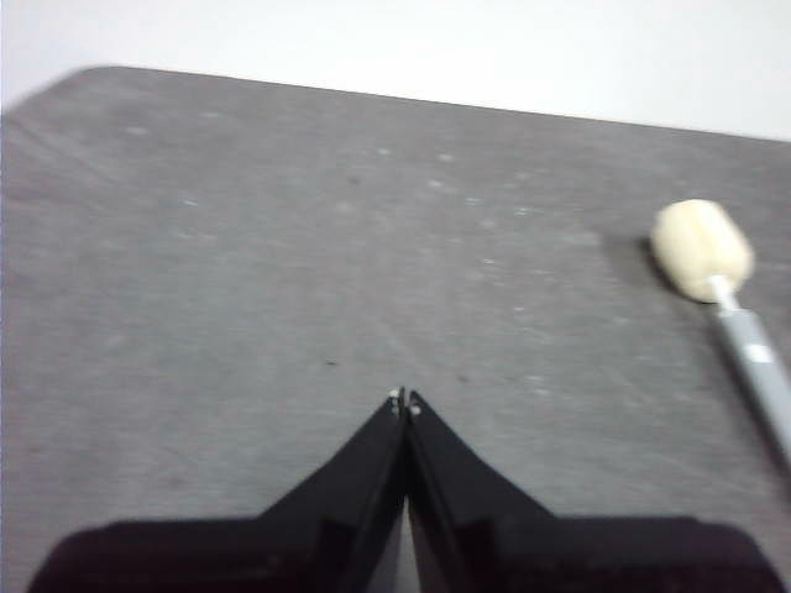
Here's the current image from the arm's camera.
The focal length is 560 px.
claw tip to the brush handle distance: 0.286 m
